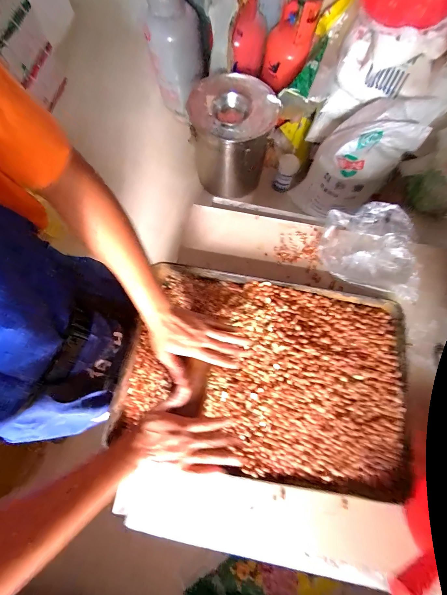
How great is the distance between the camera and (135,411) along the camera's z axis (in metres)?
0.51

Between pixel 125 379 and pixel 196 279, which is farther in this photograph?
pixel 196 279

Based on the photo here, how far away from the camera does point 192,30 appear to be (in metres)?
1.02

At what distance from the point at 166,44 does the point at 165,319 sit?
137.4 cm

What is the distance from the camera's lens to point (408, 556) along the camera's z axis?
1.372 ft

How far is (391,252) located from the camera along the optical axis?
0.63 metres

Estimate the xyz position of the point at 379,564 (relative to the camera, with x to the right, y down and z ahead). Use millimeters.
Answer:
(270, 463, 427)

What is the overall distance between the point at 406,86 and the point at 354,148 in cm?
50.7

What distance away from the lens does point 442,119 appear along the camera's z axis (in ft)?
4.55

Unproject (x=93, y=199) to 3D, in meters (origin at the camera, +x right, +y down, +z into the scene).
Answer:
(-0.179, -0.135, 0.339)

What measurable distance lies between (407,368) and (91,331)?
2.068 ft

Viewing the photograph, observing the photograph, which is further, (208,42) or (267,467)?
(208,42)

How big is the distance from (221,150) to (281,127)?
709 millimetres

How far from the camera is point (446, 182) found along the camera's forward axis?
1193 millimetres

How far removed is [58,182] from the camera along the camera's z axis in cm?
31.7

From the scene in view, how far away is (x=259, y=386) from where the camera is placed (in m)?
0.50

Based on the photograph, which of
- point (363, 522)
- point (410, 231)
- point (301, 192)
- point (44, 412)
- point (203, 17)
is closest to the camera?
point (44, 412)

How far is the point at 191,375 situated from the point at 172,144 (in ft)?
5.65

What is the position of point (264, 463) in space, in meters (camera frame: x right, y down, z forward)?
(0.078, 0.311, 0.462)

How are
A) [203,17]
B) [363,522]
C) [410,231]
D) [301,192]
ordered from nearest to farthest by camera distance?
[363,522] < [410,231] < [203,17] < [301,192]

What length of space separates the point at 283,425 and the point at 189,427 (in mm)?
182

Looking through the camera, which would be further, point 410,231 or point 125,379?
point 410,231

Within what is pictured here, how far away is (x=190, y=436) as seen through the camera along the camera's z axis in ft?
1.38
